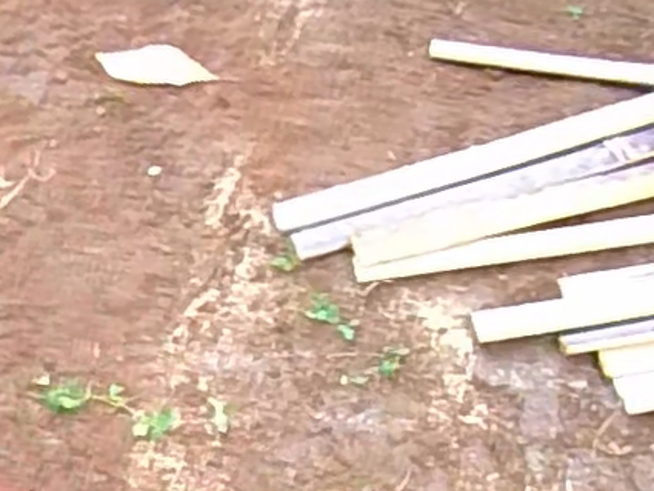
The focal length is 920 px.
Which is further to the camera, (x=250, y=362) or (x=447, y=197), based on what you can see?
(x=447, y=197)

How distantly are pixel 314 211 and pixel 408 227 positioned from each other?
3.18 inches

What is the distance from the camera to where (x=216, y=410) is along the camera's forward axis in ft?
2.006

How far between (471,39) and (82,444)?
531 millimetres

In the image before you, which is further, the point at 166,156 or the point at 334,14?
the point at 334,14

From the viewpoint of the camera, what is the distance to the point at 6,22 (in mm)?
989

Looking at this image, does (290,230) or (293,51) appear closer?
(290,230)

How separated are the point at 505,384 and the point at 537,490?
81 mm

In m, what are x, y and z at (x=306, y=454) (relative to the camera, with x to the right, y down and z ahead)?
(-0.012, 0.132, 0.575)

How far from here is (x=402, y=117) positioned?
2.661 ft

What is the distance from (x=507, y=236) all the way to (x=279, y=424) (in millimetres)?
216

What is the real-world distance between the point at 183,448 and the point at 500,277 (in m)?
0.247

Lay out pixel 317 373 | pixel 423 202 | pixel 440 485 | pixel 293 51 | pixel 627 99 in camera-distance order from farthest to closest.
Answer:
pixel 293 51, pixel 627 99, pixel 423 202, pixel 317 373, pixel 440 485

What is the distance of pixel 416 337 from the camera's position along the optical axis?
24.82 inches

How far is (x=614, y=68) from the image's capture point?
819mm

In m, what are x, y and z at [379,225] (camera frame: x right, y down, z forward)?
(0.040, -0.015, 0.692)

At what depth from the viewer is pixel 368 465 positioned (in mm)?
558

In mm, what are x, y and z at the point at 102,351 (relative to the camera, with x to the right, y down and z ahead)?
(-154, 74, 656)

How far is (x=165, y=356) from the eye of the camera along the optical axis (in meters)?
0.649

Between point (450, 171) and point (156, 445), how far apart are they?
0.311 metres

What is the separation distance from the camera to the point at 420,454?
556mm

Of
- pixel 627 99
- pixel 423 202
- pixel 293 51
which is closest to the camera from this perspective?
pixel 423 202

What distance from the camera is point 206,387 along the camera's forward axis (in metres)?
0.627
